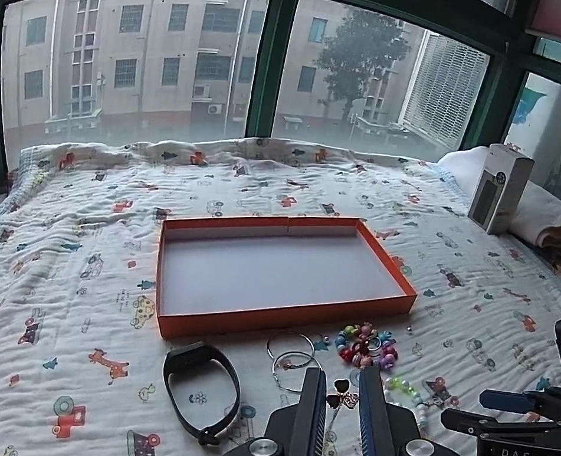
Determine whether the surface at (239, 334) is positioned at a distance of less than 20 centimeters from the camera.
No.
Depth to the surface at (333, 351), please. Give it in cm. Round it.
37 centimeters or so.
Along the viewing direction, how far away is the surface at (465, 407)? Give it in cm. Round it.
Estimated at 30 centimeters.
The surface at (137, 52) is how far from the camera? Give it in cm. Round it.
About 64 centimeters.
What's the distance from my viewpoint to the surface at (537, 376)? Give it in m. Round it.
That's 0.34 meters.
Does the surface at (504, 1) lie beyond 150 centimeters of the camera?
No.
